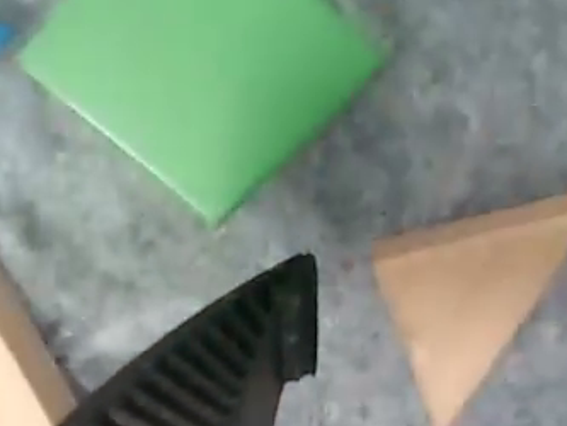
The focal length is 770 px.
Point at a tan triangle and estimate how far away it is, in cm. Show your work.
Location: (477, 287)
Edge pixels: (402, 233), (525, 319)
Size in the image = sqrt((525 - 402)^2 + (319 - 233)^2) = 150 px
Real size ≈ 2.4 cm
Distance = focal length * real size / size in the image = 770 * 2.4 / 150 = 12.3 cm
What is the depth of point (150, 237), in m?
0.129
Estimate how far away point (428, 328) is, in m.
0.126
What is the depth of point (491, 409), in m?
0.136
